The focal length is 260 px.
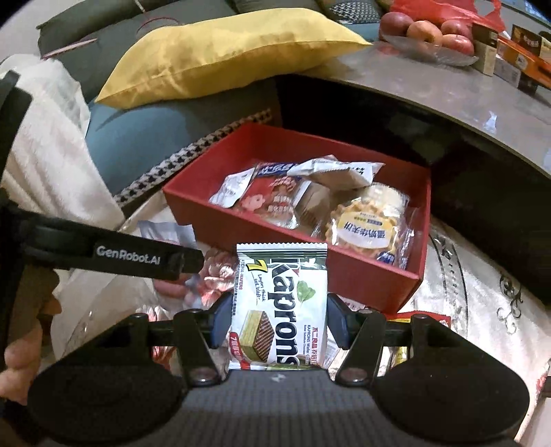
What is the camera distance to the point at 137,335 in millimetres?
70

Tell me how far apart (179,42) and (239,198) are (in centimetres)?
26.1

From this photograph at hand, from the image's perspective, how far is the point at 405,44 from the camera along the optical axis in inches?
13.91

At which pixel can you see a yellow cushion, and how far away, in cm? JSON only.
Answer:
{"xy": [220, 52], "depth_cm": 26.5}

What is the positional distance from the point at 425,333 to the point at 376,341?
1.8 centimetres

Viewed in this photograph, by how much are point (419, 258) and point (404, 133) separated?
17.1 centimetres

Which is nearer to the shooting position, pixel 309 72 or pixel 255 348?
pixel 255 348

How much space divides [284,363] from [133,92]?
1.322 feet

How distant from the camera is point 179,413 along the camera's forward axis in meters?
0.042

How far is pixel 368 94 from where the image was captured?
265 mm

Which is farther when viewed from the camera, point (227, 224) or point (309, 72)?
point (309, 72)

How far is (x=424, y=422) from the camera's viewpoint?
0.036m

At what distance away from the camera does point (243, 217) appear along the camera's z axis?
0.765 ft

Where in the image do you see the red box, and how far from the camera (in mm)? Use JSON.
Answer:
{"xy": [286, 230], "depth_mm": 221}

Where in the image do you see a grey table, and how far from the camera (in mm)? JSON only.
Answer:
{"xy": [448, 89], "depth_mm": 251}

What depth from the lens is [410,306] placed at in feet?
0.781

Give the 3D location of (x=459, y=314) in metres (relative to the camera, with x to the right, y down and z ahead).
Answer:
(0.199, 0.081, 0.221)

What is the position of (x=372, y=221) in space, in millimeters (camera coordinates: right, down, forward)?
(93, -18, 242)

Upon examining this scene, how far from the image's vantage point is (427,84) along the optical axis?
26.3 centimetres

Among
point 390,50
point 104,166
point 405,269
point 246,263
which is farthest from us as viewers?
point 390,50
